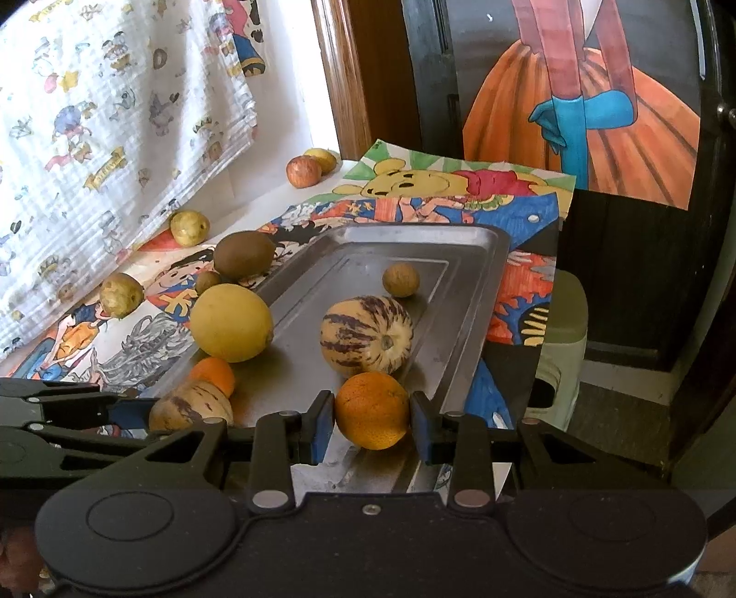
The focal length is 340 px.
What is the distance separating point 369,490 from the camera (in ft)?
0.487

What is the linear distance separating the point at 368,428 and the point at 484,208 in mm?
277

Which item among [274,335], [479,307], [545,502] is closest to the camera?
[545,502]

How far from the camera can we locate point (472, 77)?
60.5 cm

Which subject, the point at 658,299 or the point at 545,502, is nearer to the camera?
the point at 545,502

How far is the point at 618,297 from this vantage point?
77.5cm

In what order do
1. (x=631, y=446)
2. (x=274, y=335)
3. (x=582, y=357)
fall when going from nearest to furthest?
1. (x=274, y=335)
2. (x=582, y=357)
3. (x=631, y=446)

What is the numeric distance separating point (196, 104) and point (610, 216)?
0.887 m

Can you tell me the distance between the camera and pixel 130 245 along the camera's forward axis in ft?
1.284

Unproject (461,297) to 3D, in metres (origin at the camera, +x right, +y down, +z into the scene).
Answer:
(0.067, -0.014, 0.250)

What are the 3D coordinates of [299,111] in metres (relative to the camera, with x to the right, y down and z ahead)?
(-0.146, -0.418, 0.598)

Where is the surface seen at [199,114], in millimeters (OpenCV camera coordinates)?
(-259, -306, 406)

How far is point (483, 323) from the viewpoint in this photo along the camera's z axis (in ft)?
0.684

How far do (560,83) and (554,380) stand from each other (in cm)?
64.0

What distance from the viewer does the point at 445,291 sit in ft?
0.855

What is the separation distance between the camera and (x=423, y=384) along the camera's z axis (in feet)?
0.643

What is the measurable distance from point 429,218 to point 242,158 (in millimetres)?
383

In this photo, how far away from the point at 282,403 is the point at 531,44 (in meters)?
0.801

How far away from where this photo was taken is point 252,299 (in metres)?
0.226

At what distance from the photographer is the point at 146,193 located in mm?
386

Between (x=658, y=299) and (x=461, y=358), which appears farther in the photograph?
(x=658, y=299)

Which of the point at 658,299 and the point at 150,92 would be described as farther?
the point at 658,299

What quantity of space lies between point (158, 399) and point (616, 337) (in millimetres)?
1098
